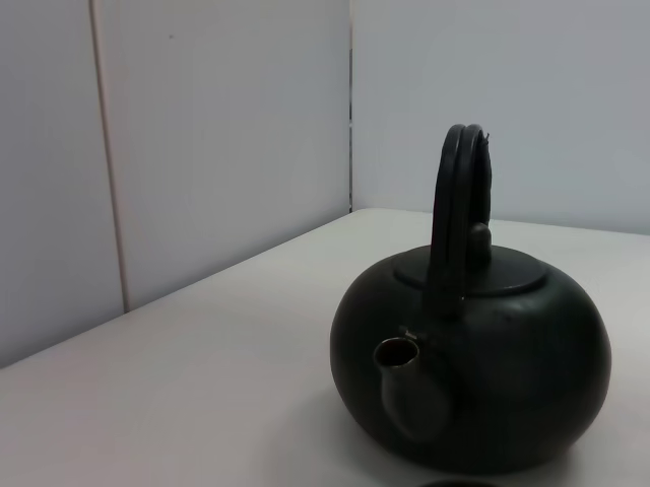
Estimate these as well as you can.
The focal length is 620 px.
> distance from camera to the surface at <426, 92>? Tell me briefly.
It's about 735 millimeters away.
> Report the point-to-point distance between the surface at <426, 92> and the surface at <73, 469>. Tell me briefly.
Roughly 578 millimeters.
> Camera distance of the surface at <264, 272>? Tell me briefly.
I'd say 574 millimeters.
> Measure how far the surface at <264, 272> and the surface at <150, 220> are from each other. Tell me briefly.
Straight line: 123 millimeters.
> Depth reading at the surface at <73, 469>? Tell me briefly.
The depth is 297 millimeters.
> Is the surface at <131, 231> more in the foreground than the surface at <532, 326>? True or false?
false
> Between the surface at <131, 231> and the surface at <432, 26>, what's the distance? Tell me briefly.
It's about 432 millimeters.
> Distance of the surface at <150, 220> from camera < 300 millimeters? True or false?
false
